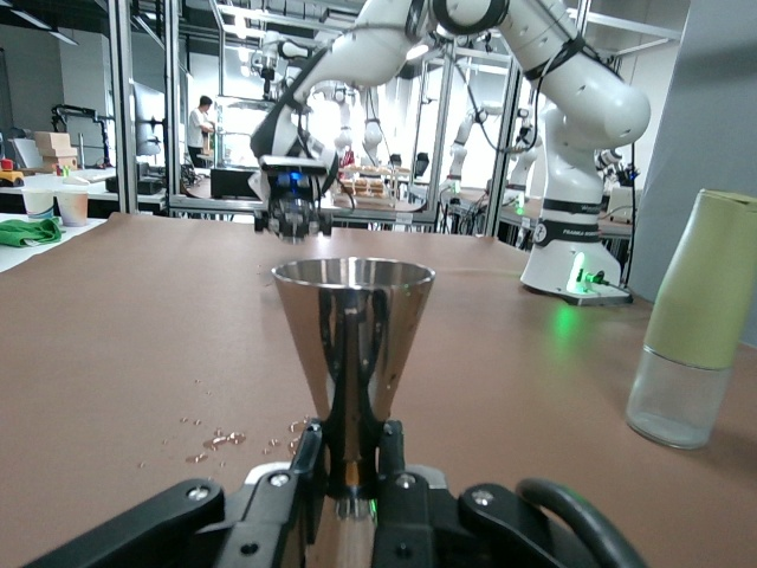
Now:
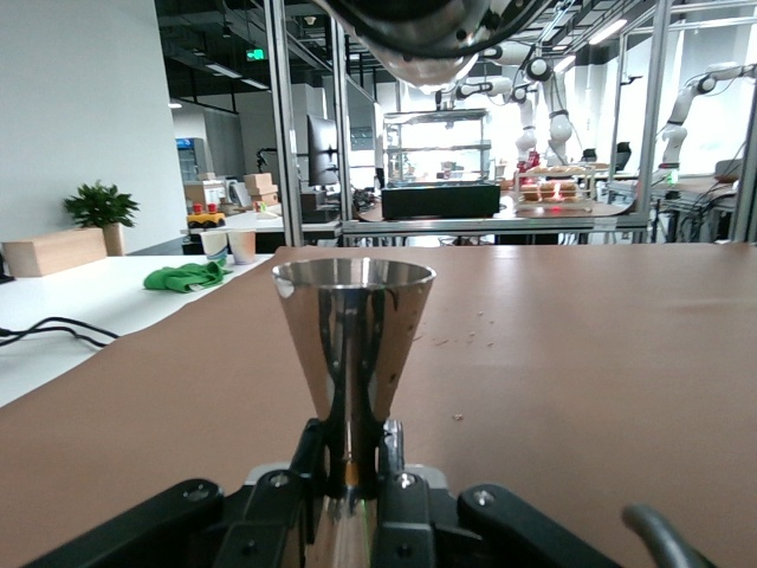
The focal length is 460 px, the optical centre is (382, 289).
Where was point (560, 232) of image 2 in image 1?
[369, 222]
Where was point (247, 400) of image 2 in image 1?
[147, 319]
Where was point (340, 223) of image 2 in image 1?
[166, 196]
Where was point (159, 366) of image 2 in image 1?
[42, 300]
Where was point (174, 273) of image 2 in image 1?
[4, 227]
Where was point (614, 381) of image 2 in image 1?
hidden
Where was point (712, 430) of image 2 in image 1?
[452, 327]
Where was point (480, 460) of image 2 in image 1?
hidden
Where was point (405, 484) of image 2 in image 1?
on the gripper
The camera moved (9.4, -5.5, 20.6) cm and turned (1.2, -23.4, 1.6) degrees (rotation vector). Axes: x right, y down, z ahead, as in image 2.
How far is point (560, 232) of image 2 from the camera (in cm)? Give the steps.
Same point in image 1: (369, 222)
Lens distortion: small
Without the rotation = (369, 222) rotated by (-1.2, 23.4, -1.6) degrees = (564, 225)
Disparity in y = 225 - 232 = -7 px, too small to triangulate
Estimated depth ≈ 179.1 cm
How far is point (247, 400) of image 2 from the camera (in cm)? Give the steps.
Same point in image 1: (147, 319)
Lens distortion: small
Without the rotation = (147, 319) rotated by (-1.2, 23.4, -1.6) degrees = (353, 328)
Disparity in x = 353 - 247 = 106 px
Pixels from centre = 353 - 382 = -29 px
Depth = (focal length × move right - pixels from centre × move ahead) / disparity = (460 × 9.4 - (-29) × 20.6) / 106 = (4324 - (-597.4)) / 106 = 4921.4 / 106 = 46.4 cm
